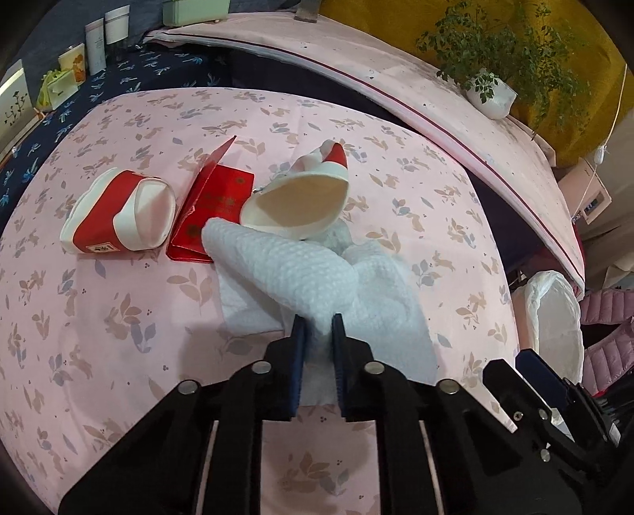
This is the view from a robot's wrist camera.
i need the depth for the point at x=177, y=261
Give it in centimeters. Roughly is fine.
Estimated at 16 cm.
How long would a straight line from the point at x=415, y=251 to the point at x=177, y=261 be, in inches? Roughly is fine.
Looks like 8 in.
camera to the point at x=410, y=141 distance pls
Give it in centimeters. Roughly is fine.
About 32 cm from the camera.
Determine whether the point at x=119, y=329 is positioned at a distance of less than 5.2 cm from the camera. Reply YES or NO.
NO
